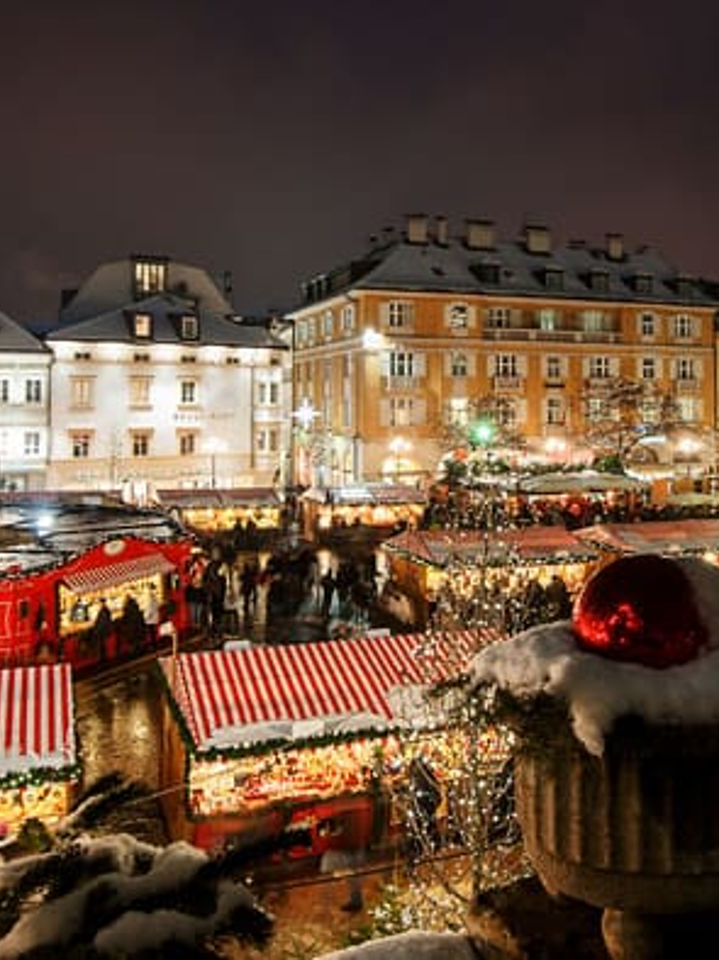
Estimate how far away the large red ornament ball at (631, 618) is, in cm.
198.4
